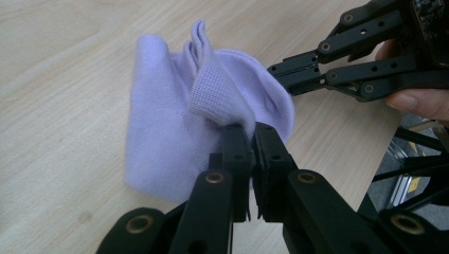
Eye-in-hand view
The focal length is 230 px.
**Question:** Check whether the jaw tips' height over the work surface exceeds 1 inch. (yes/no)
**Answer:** Yes.

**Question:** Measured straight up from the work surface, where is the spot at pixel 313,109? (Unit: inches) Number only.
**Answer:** 0.0

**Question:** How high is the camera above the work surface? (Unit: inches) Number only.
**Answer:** 5.8

